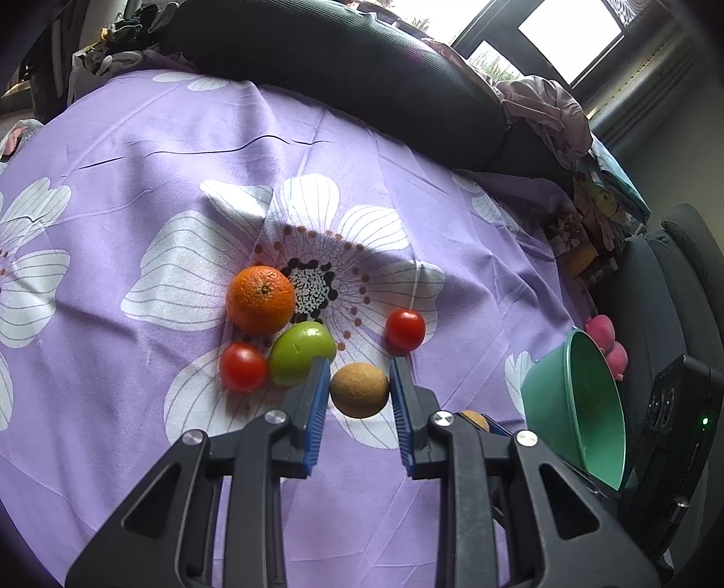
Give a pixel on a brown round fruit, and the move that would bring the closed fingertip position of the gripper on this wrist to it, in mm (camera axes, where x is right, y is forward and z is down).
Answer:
[360,390], offset (-1, -22, 4)

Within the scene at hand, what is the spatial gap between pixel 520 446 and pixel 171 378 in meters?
0.15

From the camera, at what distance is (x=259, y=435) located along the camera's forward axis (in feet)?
0.23

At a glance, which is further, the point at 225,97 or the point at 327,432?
the point at 225,97

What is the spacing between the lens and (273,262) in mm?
182

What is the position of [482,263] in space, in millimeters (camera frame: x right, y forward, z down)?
(151, 329, -42)

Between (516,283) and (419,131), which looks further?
(419,131)

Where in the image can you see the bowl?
(575, 407)

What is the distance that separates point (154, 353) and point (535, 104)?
73.3cm

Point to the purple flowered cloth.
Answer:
(136, 181)

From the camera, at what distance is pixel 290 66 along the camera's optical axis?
13.57 inches

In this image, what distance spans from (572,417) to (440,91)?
1.796 feet

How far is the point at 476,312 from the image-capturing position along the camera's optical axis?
0.25 meters

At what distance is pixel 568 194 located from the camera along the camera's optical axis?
0.56 metres

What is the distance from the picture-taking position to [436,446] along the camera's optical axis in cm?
7.2

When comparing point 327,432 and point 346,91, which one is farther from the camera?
point 346,91

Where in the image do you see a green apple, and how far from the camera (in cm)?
(302, 353), 14.6 cm

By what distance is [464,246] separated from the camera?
1.102 feet

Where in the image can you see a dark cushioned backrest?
(340, 59)

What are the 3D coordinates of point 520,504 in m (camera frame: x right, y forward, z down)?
(0.041, 0.048, 0.054)

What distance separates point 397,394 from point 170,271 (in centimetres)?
13.3

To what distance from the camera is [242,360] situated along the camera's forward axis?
13.4 cm
